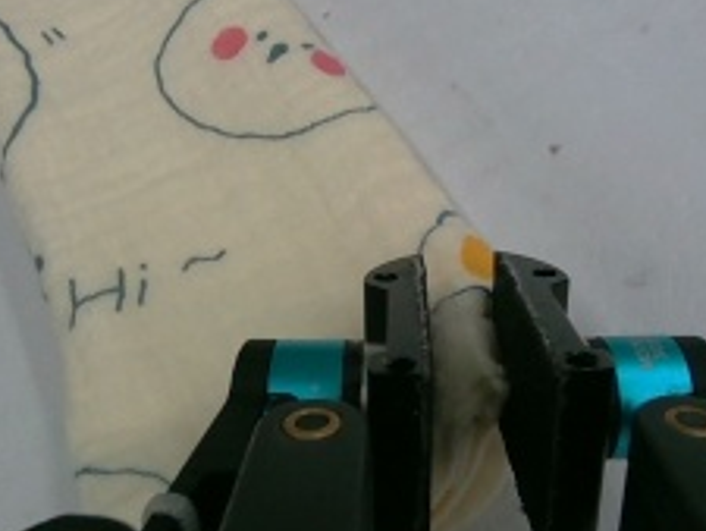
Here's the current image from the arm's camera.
* **real distance the spot at pixel (704,274) to the spot at pixel (205,322):** 3.3 inches
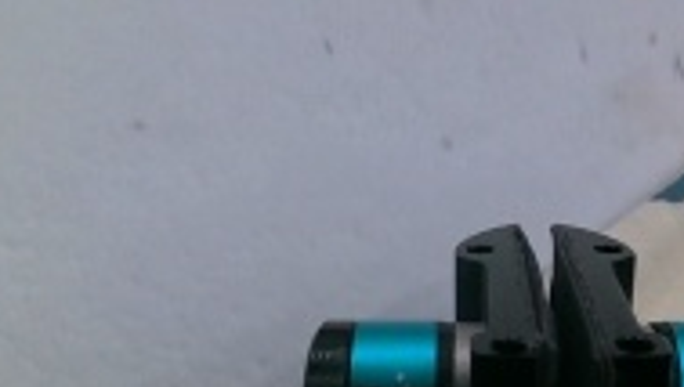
* **real distance the spot at pixel (352,312) to the spot at pixel (345,37):** 2.4 inches
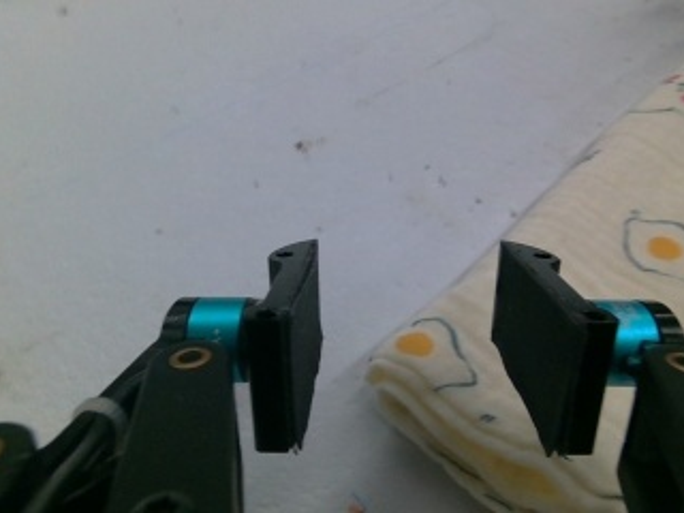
* **real distance the spot at pixel (33,182) to the spot at pixel (548,231):** 7.2 inches
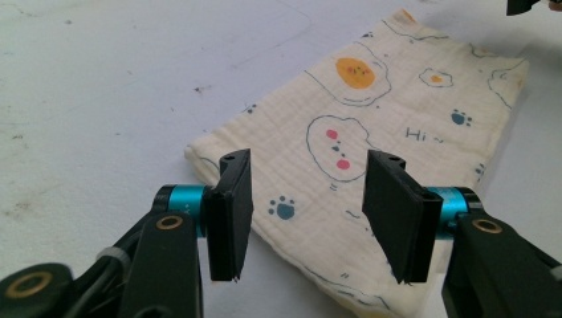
* **real distance the spot at pixel (232,200) to the spot at pixel (468,129):** 8.7 inches
